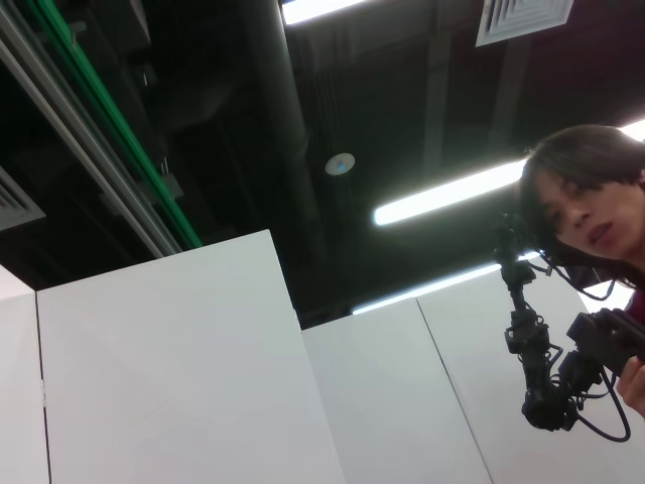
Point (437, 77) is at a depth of 351cm.
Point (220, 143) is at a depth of 331cm.
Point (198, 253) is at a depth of 102cm.
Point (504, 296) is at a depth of 155cm.
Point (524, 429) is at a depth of 136cm.
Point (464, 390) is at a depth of 143cm.
